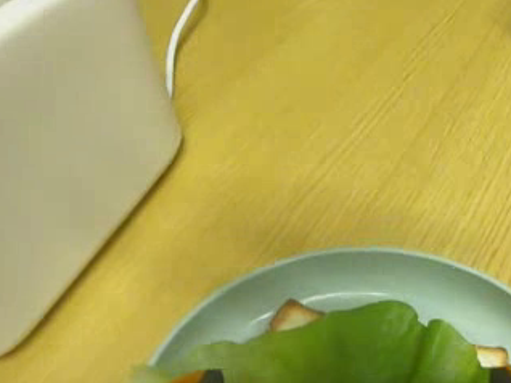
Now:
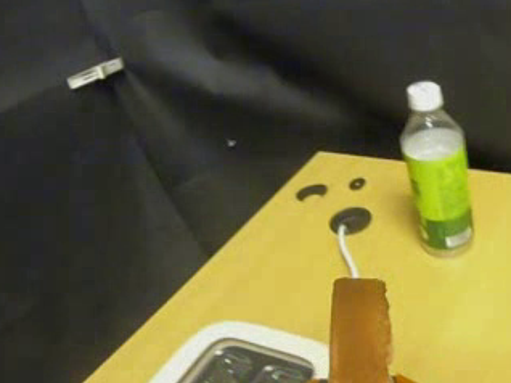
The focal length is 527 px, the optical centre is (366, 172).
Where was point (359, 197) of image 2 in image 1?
out of view
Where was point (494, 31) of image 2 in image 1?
out of view
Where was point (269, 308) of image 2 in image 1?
hidden
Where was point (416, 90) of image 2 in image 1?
out of view
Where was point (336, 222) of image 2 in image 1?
out of view
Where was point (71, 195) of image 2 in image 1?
out of view
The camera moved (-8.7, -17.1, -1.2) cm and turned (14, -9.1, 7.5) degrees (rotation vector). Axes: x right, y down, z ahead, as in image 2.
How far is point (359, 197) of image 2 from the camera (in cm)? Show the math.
In image 1: out of view, so can't triangulate
Depth by eye ≈ 72.9 cm
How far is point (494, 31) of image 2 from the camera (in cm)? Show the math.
In image 1: out of view, so can't triangulate
Depth by eye ≈ 61.4 cm
